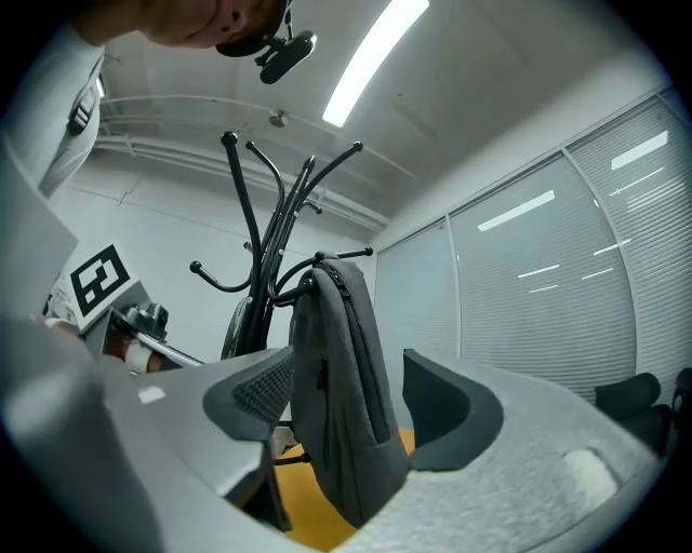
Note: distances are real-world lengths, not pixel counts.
the point at 240,244 → the point at 478,158 length	8.4 ft
the point at 346,173 → the point at 423,318 length	6.9 ft
the point at 394,171 → the point at 367,392 length	8.8 ft
nearer the camera, the point at 367,392 or the point at 478,158	the point at 367,392
closer to camera (the point at 240,244 vs the point at 346,173)	the point at 240,244
